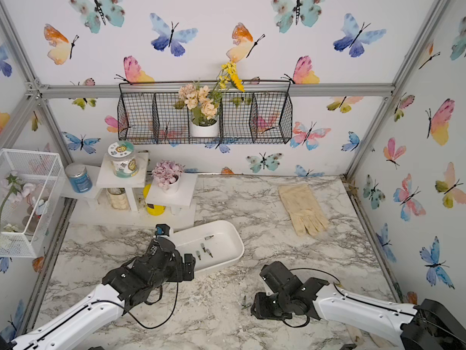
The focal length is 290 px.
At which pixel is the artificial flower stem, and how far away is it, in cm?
(16, 190), 76.3 cm
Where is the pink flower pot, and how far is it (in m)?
(167, 173), 0.883 m
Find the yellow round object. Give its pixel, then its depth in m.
(155, 210), 1.056 m
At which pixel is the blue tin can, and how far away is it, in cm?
(77, 173), 90.9 cm
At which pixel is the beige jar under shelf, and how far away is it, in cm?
(117, 196), 104.9 cm
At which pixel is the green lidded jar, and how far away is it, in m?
(124, 165), 0.866 m
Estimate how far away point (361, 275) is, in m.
0.945
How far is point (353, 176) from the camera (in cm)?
123.9
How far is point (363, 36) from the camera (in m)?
0.852
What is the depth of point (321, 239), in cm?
103.7
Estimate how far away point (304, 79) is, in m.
0.957
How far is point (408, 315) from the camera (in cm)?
46.8
